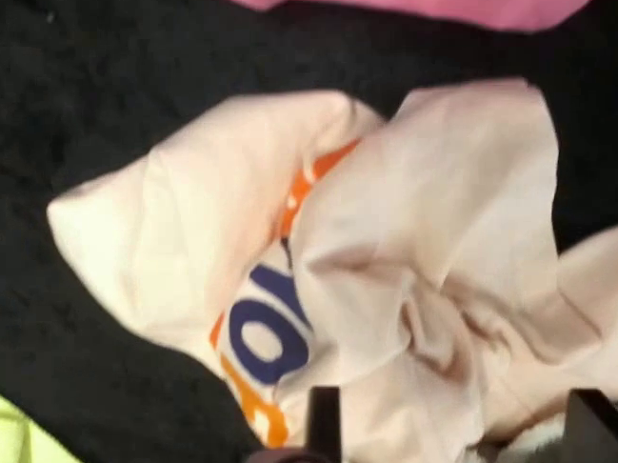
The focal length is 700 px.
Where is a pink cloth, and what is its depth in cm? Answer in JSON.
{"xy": [328, 263], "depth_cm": 25.5}
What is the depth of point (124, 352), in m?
0.37
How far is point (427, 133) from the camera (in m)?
0.27
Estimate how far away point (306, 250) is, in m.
0.26
